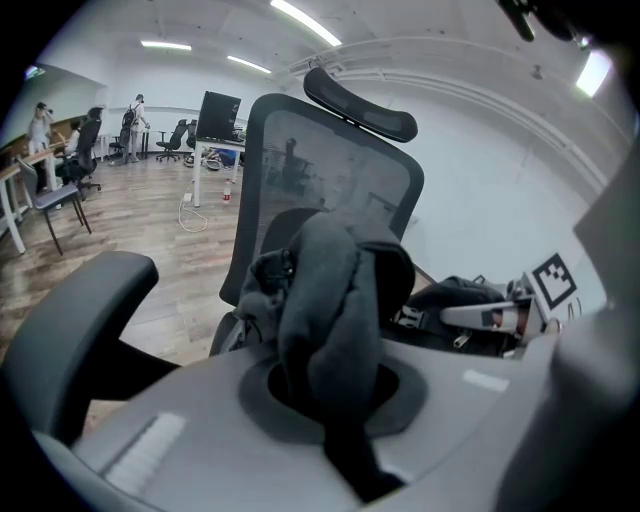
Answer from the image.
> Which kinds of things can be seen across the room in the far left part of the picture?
People, chairs and desks
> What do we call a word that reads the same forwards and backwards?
A palindrome
> Using depth, how far is the spot at 329,299 from the backrest at 329,169? I need it in centimetres. Number only.
34.2
> Which is at a greater distance from the camera, pixel 425,242 or the spot at 329,299?
pixel 425,242
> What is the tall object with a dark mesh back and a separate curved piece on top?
It is an office chair with a headrest.
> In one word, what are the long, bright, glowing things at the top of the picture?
Lights
